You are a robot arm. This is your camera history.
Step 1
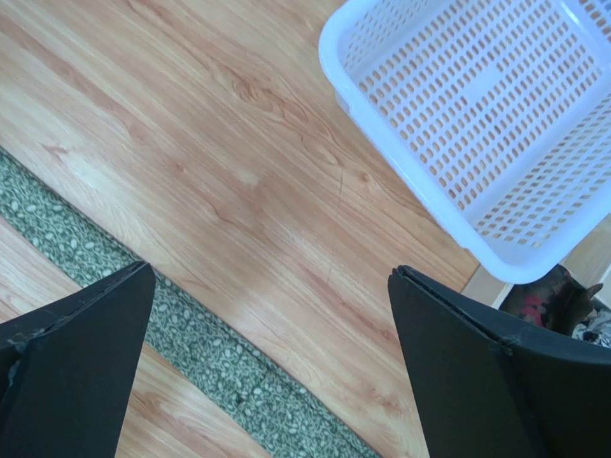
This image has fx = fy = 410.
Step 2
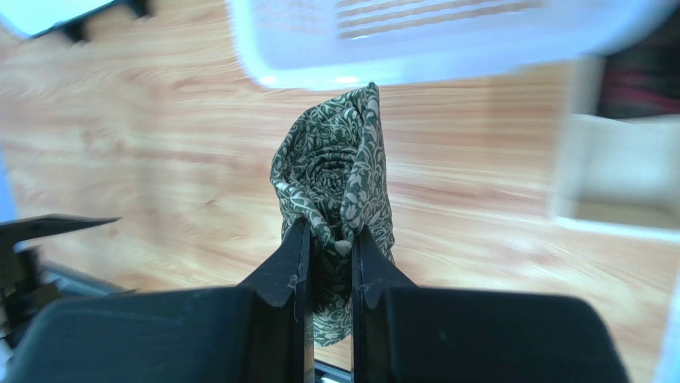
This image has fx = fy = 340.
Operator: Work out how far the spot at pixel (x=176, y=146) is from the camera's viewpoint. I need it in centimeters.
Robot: 48.8 centimeters.
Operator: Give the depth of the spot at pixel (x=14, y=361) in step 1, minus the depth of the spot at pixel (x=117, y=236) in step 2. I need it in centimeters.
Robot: -54.1 centimeters.
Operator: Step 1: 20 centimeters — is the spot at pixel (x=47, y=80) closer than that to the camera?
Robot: No.
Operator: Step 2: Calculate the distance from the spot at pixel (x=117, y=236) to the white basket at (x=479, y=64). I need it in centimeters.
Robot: 63.4 centimeters.
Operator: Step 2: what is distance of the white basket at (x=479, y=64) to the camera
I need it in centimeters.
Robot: 29.2 centimeters.
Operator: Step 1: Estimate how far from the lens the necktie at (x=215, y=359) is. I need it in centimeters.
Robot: 37.7 centimeters.
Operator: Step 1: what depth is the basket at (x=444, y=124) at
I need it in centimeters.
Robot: 43.8 centimeters.
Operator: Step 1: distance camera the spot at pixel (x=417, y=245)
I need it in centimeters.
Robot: 43.0 centimeters.
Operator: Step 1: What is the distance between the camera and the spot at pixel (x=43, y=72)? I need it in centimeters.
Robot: 35.2 centimeters.
